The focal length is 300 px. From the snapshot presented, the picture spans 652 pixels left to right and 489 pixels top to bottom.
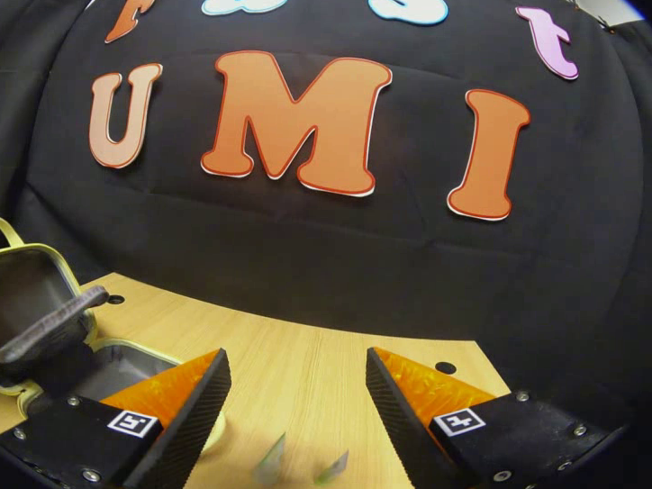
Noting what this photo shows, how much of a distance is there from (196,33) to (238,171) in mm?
386

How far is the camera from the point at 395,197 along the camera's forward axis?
0.53m

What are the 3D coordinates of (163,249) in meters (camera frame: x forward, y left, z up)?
(0.633, 0.384, -0.014)

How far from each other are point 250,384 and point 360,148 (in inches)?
19.95

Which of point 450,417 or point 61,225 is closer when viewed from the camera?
point 450,417

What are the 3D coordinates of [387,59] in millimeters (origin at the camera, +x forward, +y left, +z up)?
(438, -125, 378)

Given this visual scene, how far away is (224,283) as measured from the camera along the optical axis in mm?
645

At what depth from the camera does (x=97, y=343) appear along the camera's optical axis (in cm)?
33.8

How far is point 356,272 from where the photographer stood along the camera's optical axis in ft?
1.95

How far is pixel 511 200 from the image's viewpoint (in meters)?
0.51

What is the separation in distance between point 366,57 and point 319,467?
0.75m

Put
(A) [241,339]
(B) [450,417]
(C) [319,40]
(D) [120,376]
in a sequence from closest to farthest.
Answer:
(B) [450,417] < (D) [120,376] < (C) [319,40] < (A) [241,339]

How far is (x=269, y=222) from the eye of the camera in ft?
1.89

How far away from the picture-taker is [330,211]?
55.1 cm

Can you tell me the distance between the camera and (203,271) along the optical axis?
2.103 feet

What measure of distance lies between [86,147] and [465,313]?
1.05 m

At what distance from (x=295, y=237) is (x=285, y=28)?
1.590 feet

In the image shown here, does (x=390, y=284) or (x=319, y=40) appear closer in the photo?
(x=319, y=40)

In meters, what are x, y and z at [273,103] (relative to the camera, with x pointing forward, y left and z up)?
(0.484, 0.089, 0.295)

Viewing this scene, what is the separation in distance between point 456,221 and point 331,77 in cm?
37.7

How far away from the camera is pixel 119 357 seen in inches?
14.06

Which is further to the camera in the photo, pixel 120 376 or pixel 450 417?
pixel 120 376

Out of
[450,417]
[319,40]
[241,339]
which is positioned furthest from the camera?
[241,339]
